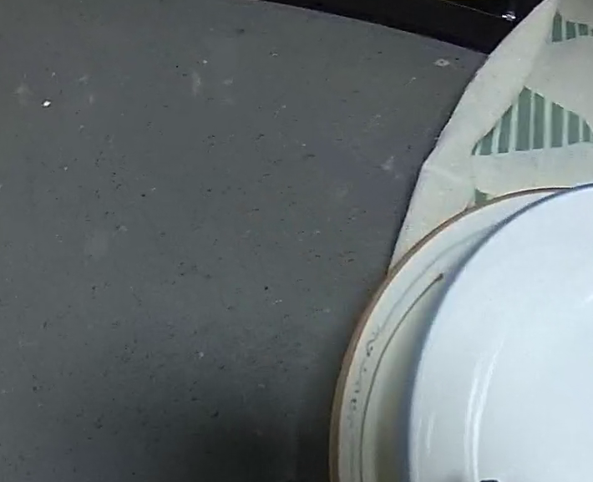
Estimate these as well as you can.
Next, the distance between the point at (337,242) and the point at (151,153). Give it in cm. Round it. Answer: 9
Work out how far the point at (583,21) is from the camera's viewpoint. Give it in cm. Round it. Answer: 33
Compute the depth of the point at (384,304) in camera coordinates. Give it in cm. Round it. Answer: 19
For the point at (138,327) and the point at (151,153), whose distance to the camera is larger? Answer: point at (151,153)
